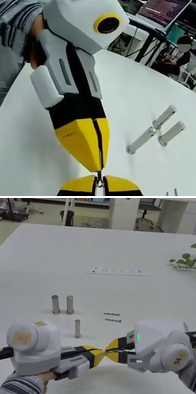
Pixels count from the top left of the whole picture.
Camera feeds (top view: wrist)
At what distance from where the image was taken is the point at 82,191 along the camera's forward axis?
0.074 metres

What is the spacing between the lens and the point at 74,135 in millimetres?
99

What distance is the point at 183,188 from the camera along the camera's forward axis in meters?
0.197

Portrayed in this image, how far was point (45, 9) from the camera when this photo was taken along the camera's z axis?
111 millimetres

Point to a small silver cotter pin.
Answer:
(100,179)

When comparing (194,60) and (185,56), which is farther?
(194,60)

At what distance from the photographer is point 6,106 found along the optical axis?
192 millimetres

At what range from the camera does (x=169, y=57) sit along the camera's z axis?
6.904 feet

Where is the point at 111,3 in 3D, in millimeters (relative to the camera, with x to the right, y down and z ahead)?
(13, -86, 105)

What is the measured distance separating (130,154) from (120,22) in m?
0.197

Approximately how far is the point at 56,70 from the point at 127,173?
0.178m

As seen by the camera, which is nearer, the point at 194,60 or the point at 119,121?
the point at 119,121

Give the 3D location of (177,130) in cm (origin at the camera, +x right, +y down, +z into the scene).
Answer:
(15.6, 5.9, 23.8)

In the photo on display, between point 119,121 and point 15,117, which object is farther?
point 119,121

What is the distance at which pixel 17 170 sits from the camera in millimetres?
132

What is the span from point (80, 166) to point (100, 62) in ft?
1.057

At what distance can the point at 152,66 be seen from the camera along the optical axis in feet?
7.119

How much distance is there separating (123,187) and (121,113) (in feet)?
0.689
